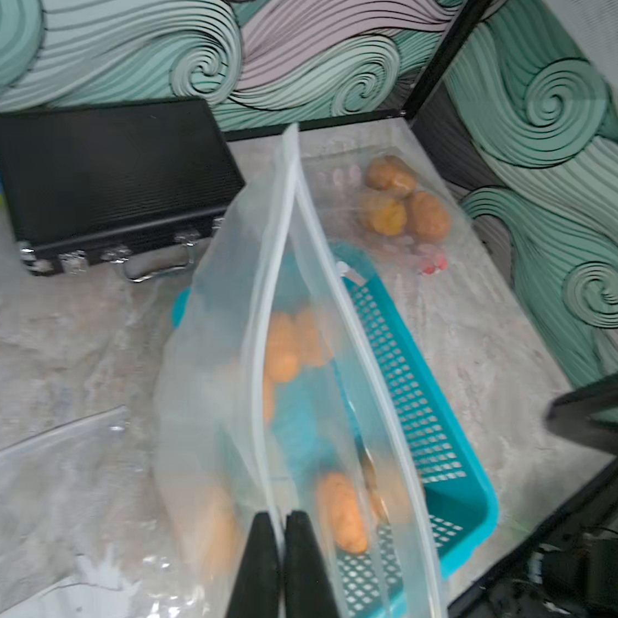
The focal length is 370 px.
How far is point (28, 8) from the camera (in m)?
0.406
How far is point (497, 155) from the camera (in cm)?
68.6
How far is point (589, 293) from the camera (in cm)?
63.1
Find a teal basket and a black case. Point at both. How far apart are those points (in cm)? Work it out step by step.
Teal basket: pixel (461, 496), depth ≈ 42.8 cm
Black case: pixel (120, 180), depth ≈ 48.7 cm
Offset across the image ≈ 55.5 cm
Depth offset = 48.7 - 42.8 = 5.9 cm
Straight-line distance = √(offset across the image² + depth offset²) = √(55.5² + 5.9²) = 55.8 cm
